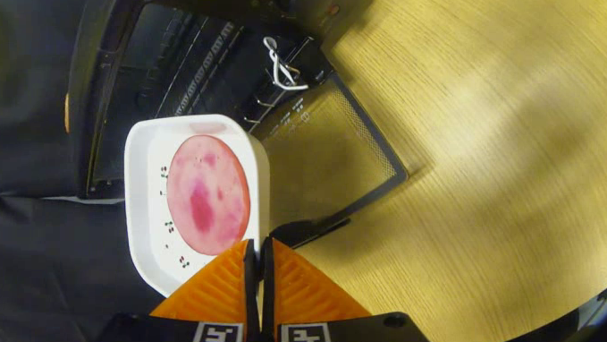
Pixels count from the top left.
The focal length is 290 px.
(1) Camera distance of the white tray at [148, 218]? Roughly is fine.
Solution: It's 8 inches away.
(2) the wooden worktop at [493, 65] further than 3 inches from cam
Solution: yes
(3) What's the spatial distance between the white tray at [148, 218] and the wooden worktop at [493, 65]? Roughly is fine.
Solution: About 12 inches apart.
(4) is the camera less than 10 inches away from the round pink slice at [208, 193]
Solution: yes
